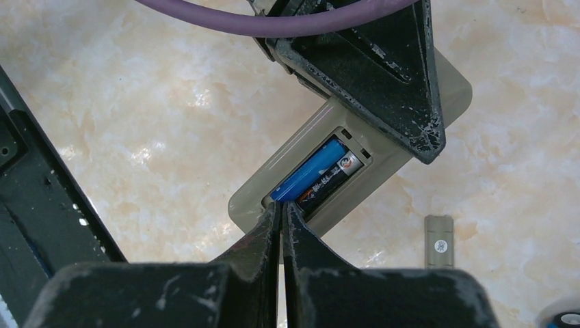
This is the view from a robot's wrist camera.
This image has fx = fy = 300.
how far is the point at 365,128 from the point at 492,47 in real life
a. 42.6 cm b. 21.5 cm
b
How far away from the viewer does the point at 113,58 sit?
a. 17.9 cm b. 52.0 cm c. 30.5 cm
c
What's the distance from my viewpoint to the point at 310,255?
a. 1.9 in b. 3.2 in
b
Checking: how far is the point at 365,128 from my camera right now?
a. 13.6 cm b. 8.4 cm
a
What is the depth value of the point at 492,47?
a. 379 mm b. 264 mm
b
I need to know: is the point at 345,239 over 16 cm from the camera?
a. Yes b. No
a
